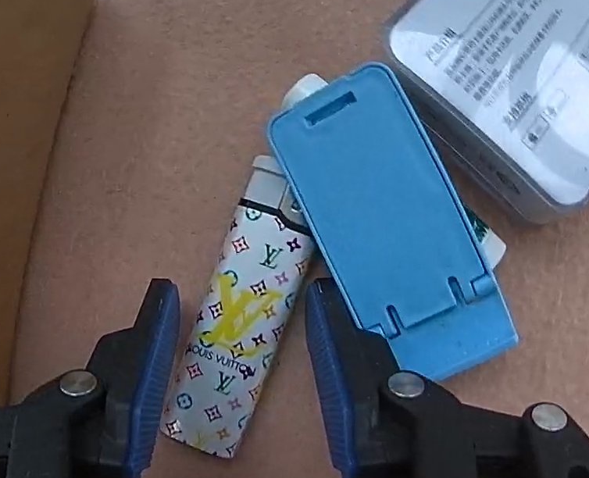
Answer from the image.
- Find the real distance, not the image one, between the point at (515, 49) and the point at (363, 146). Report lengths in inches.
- about 1.9 inches
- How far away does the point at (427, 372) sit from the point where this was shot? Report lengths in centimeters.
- about 11.3 centimeters
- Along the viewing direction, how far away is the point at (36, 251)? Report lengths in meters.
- about 0.140 meters
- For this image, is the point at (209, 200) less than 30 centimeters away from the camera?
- yes
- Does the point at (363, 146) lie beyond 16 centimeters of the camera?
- no
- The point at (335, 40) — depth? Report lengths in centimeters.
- about 13.8 centimeters
